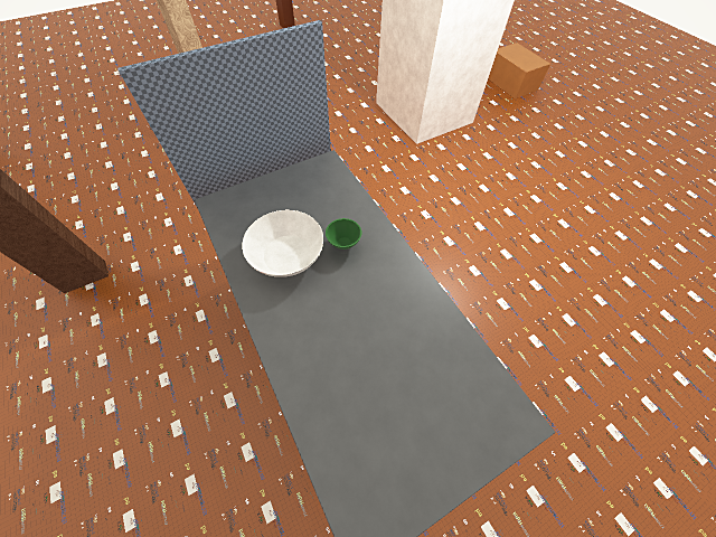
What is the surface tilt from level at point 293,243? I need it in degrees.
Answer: Roughly 0 degrees
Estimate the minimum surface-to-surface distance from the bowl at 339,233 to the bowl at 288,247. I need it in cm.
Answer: Roughly 1.1 cm
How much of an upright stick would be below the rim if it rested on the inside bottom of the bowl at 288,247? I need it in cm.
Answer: Roughly 7.6 cm
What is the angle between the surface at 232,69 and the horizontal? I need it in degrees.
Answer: Roughly 90 degrees
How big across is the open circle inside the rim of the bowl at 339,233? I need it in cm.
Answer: Roughly 11.1 cm
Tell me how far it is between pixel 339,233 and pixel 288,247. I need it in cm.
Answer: Roughly 18.3 cm
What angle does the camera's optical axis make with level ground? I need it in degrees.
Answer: Roughly 58 degrees
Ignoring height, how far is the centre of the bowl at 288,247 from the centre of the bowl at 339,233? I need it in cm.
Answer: Roughly 19.7 cm
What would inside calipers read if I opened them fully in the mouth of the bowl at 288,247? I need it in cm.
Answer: Roughly 25.4 cm
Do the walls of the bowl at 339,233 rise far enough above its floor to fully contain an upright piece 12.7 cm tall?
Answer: No
